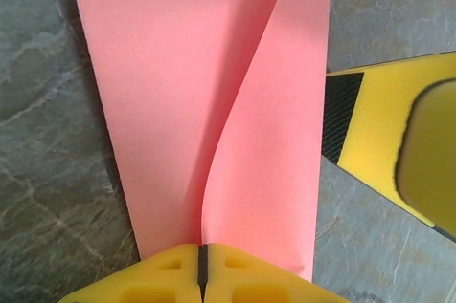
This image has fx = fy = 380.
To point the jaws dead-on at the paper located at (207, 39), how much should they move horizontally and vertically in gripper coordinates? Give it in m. It's 0.001 m to the right and 0.052 m up.
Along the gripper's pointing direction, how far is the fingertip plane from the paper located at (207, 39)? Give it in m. About 0.016 m, forward only.
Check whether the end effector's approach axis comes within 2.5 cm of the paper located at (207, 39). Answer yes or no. no
